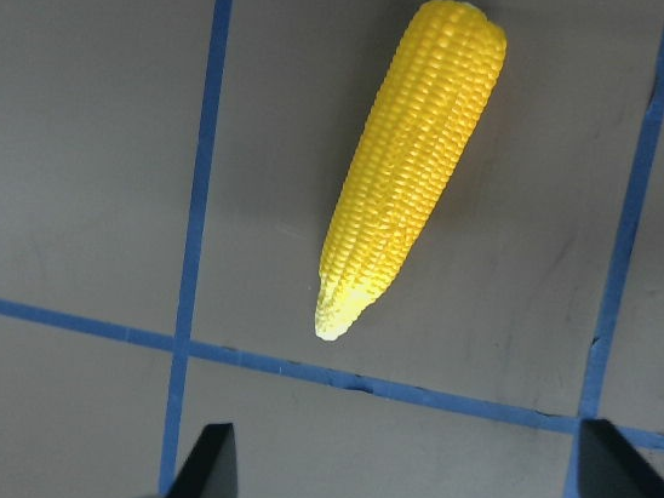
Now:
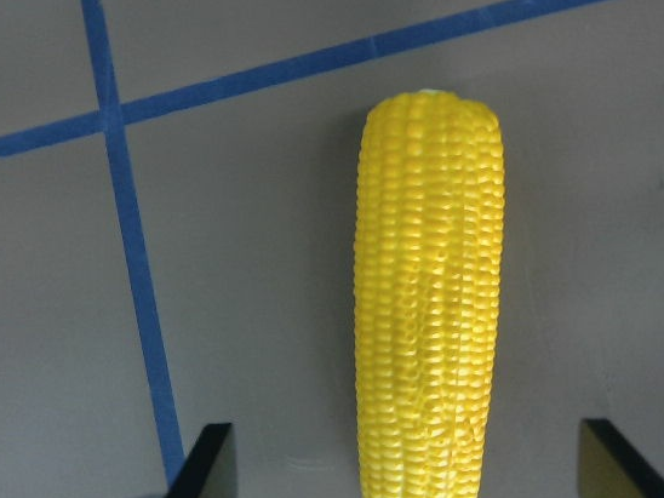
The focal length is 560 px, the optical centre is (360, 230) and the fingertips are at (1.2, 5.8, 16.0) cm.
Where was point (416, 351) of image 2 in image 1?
[391, 173]
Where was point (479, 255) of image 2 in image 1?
[455, 129]
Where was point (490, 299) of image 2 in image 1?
[450, 161]
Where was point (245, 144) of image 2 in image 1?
out of view
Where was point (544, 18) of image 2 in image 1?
out of view
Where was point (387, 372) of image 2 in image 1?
[368, 180]
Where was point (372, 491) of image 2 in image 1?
[330, 250]
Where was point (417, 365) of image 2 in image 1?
[388, 182]
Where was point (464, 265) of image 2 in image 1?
[443, 132]
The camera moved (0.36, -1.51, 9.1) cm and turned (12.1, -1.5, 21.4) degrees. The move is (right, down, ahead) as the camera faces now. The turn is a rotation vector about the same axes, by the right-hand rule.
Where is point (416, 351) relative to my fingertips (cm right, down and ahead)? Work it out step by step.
Same point in image 1: (391, 173)
Lens distortion: small
With the camera's turn undone = (391, 173) rotated by (-12.1, 1.5, -21.4) degrees = (404, 279)
Shift in y = 279 - 351 = -72 px
Pixels from centre = 279 - 230 = 49 px
Depth = (focal length × move down - pixels from centre × move ahead) / shift = (560 × (-1.51) - 49 × 9.1) / (-72) = (-845.6 - 445.9) / (-72) = -1291.5 / (-72) = 17.9 cm
Right of the camera = (x - centre x) × depth / focal length = (416 - 360) × 17.9 / 560 = 1.8 cm
Down from the camera = (y - centre y) × depth / focal length = (351 - 230) × 17.9 / 560 = 3.9 cm
Offset = (right, down, depth) - fingertips = (1.8, 3.9, 17.9) - (1.2, 5.8, 16.0) = (0.6, -1.9, 1.9) cm
Between the fingers? no
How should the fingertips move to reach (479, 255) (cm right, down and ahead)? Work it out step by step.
Same point in image 1: (455, 129)
Lens distortion: small
With the camera's turn undone = (455, 129) rotated by (-12.1, 1.5, -21.4) degrees = (447, 216)
Shift in y = 216 - 255 = -39 px
Pixels from centre = 216 - 230 = -14 px
Depth = (focal length × move down - pixels from centre × move ahead) / shift = (560 × (-1.51) - (-14) × 9.1) / (-39) = (-845.6 - (-127.4)) / (-39) = -718.2 / (-39) = 18.4 cm
Right of the camera = (x - centre x) × depth / focal length = (479 - 360) × 18.4 / 560 = 3.9 cm
Down from the camera = (y - centre y) × depth / focal length = (255 - 230) × 18.4 / 560 = 0.8 cm
Offset = (right, down, depth) - fingertips = (3.9, 0.8, 18.4) - (1.2, 5.8, 16.0) = (2.7, -5.0, 2.4) cm
Between the fingers? no
